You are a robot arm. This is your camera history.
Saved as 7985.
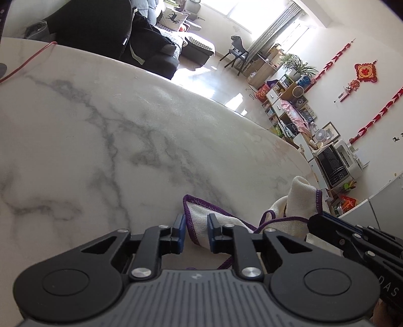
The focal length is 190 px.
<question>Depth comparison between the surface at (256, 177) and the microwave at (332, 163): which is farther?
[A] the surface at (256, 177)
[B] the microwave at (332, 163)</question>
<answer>[B] the microwave at (332, 163)</answer>
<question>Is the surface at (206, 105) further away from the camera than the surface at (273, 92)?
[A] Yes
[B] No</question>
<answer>[B] No</answer>
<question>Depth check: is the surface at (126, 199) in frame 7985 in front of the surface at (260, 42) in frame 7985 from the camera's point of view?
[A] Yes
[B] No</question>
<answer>[A] Yes</answer>
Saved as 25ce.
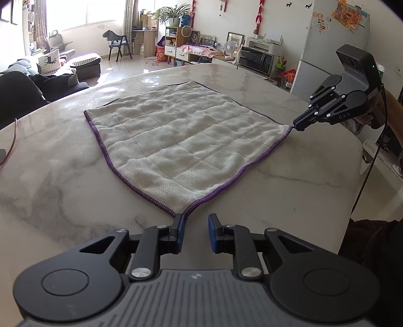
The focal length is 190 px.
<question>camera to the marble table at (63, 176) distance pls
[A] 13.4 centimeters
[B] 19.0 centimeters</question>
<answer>[B] 19.0 centimeters</answer>
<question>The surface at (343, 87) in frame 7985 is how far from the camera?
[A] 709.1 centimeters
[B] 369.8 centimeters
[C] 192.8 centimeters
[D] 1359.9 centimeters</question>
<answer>[C] 192.8 centimeters</answer>
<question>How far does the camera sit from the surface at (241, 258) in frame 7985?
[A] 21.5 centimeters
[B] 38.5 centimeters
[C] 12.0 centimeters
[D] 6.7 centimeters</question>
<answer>[D] 6.7 centimeters</answer>
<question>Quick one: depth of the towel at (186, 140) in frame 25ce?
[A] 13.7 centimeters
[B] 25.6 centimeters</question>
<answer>[B] 25.6 centimeters</answer>
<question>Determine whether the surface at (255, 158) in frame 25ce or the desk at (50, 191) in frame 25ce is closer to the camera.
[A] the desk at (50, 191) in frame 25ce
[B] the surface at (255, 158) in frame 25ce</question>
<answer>[A] the desk at (50, 191) in frame 25ce</answer>
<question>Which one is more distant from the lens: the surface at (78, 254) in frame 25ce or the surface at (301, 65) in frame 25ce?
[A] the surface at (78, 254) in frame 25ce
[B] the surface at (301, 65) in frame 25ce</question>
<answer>[B] the surface at (301, 65) in frame 25ce</answer>
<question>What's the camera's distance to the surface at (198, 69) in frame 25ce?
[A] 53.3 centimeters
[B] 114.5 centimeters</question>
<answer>[A] 53.3 centimeters</answer>
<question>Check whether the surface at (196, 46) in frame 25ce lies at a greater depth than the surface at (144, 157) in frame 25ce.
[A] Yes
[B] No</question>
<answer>[A] Yes</answer>
